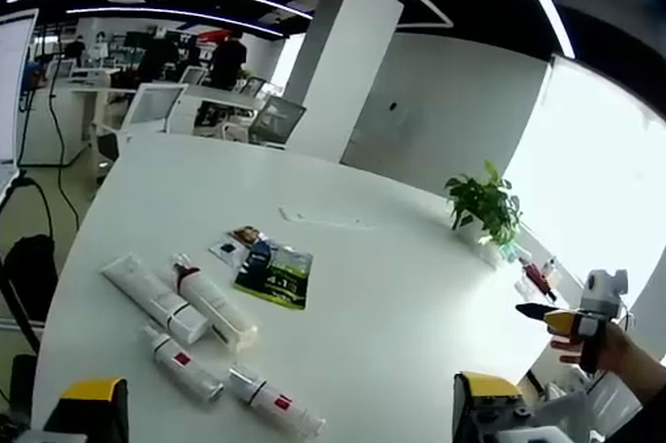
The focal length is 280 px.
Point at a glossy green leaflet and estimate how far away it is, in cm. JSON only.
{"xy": [272, 276], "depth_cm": 46.5}
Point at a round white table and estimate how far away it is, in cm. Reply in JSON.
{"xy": [419, 319], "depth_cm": 49.9}
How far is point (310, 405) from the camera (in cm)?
29.7
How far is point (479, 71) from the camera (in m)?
1.954
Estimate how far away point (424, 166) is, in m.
2.744
